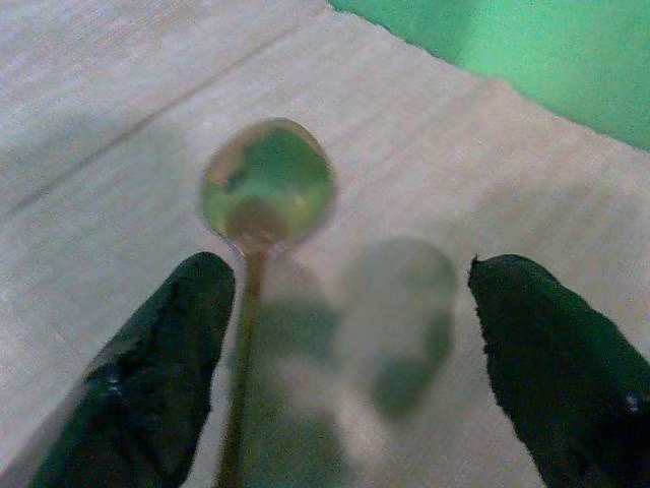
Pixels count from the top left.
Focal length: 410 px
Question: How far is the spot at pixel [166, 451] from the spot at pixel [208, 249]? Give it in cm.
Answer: About 6.7 cm apart.

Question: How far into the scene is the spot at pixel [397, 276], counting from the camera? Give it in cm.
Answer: Depth: 12.0 cm.

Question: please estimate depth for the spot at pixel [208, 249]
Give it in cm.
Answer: The depth is 12.3 cm.

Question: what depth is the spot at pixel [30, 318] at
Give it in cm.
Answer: The camera is 11.3 cm from the spot at pixel [30, 318].

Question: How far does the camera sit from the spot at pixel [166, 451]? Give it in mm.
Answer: Close to 65 mm.

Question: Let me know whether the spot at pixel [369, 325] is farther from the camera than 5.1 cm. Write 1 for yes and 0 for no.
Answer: 1

